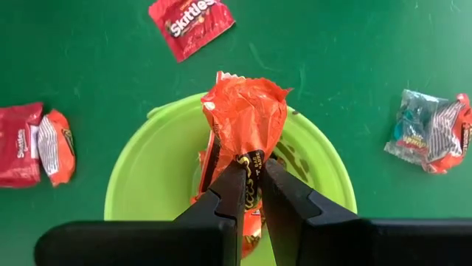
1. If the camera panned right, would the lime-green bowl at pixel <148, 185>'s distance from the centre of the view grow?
yes
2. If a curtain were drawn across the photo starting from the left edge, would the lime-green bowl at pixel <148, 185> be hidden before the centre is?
yes
